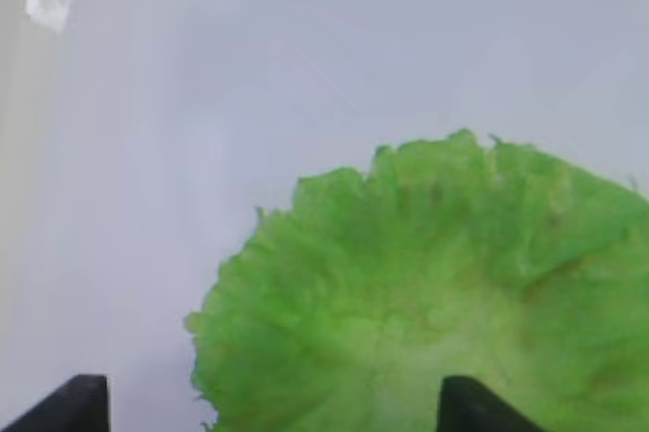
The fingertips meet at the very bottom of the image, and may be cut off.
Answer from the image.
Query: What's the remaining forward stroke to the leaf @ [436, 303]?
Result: 4.4 cm
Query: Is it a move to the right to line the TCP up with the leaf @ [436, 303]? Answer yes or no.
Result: Yes
